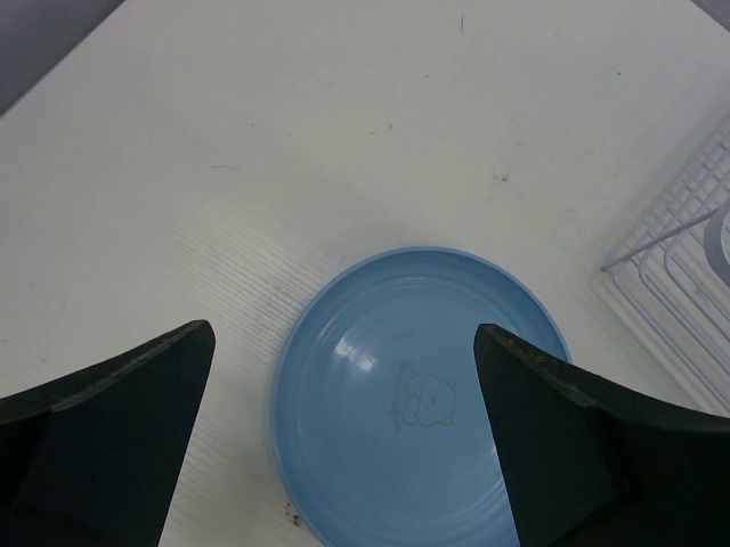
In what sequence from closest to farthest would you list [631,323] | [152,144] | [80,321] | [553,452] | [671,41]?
[553,452] → [80,321] → [152,144] → [631,323] → [671,41]

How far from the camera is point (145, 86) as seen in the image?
29.0 cm

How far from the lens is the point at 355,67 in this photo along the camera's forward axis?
0.326 metres

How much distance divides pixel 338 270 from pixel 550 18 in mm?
292

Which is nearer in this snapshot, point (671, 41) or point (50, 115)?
point (50, 115)

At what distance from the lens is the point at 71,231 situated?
0.263 meters

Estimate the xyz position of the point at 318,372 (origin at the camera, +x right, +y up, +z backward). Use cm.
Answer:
(-2.5, -5.6, -27.3)

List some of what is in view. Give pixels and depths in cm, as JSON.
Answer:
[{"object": "blue plate", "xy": [411, 400], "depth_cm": 28.5}]

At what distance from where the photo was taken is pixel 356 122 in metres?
0.317

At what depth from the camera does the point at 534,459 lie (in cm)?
10.1

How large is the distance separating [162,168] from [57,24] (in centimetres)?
12.6

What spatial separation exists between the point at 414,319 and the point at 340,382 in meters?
0.063

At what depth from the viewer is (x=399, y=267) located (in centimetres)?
28.9

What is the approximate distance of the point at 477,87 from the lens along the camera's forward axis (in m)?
0.346

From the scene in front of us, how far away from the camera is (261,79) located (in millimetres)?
308

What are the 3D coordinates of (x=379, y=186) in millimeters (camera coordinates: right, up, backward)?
(13, 66, -312)

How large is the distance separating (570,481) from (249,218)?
0.804 feet

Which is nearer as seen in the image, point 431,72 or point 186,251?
point 186,251
